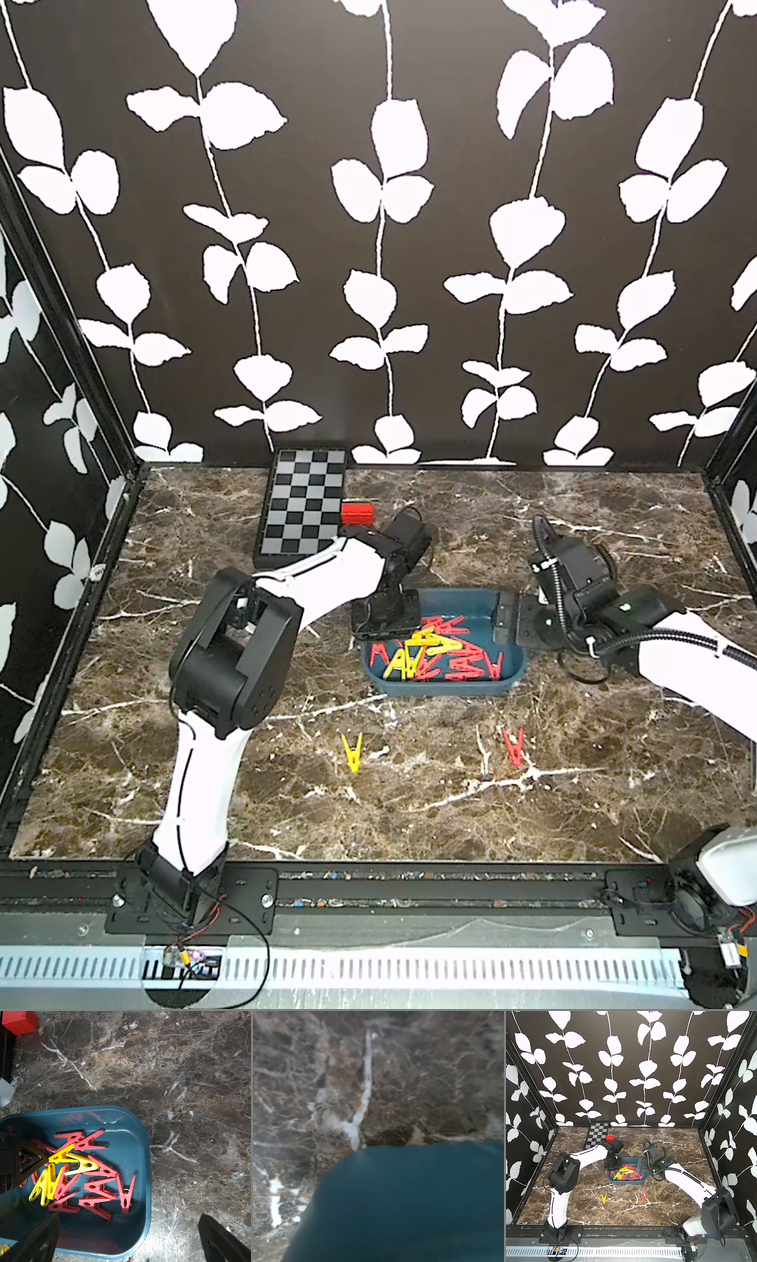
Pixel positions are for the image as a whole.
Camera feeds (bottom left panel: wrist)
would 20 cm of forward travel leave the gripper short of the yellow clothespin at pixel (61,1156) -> No.
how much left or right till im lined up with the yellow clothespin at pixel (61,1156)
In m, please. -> Left 0.113 m.
